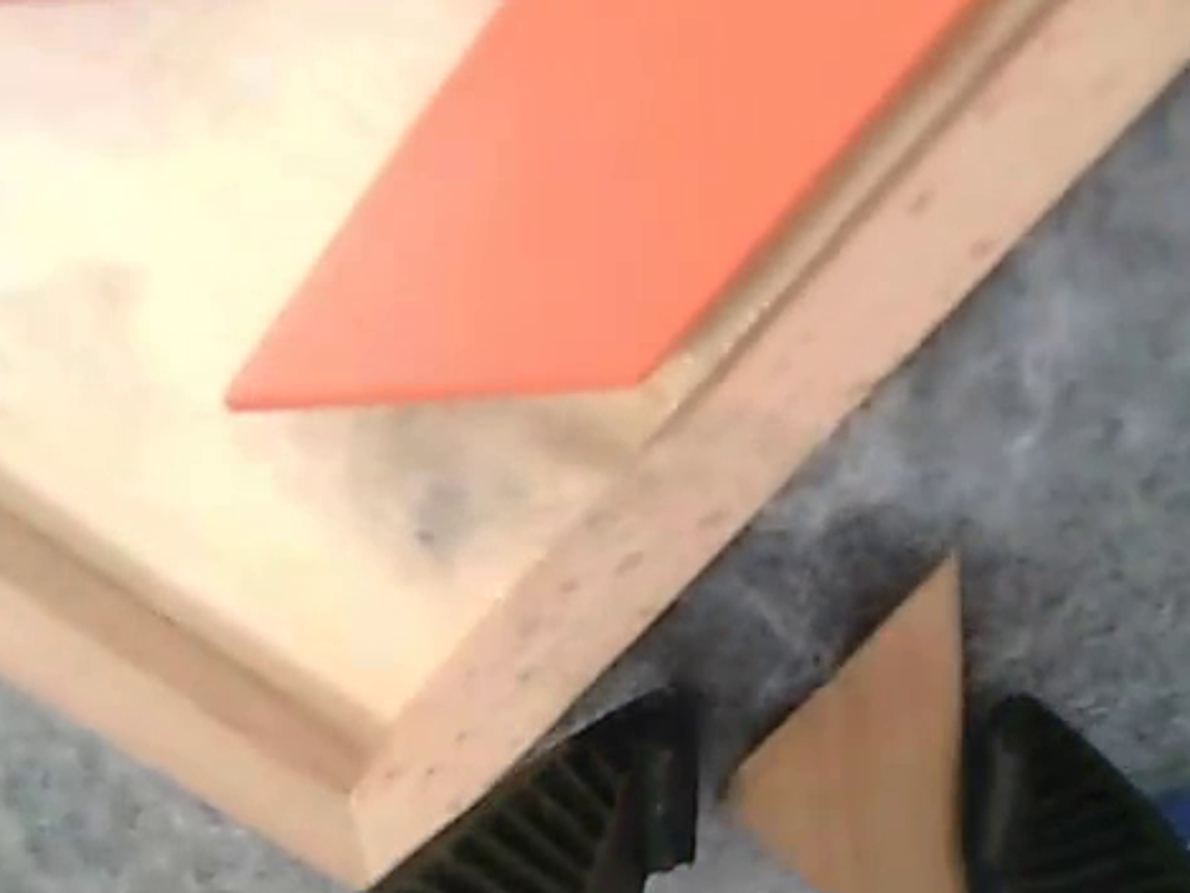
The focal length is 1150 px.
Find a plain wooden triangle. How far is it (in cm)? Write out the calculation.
Position in the image: (863, 790)
Endpoints: (729, 796), (960, 791)
Span in the image = sqrt((960 - 729)^2 + (796 - 791)^2) = 231 px
Actual span ≈ 2.4 cm
Depth = focal length * actual span / span in the image = 1150 * 2.4 / 231 = 11.9 cm
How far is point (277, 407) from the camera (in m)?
0.096
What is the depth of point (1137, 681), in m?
0.120
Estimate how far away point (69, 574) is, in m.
0.108
